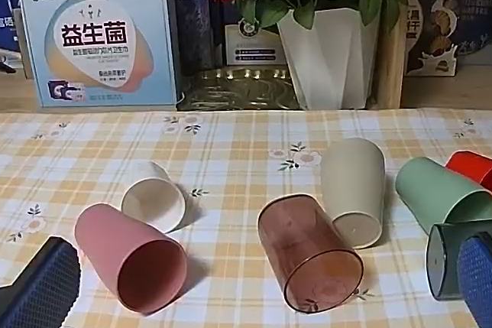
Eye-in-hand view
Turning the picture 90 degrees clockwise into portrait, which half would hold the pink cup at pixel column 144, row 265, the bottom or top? top
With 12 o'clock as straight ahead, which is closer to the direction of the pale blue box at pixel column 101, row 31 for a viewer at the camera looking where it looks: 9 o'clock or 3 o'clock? 9 o'clock
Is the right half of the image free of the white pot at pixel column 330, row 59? no
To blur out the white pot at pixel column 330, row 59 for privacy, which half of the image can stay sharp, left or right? left
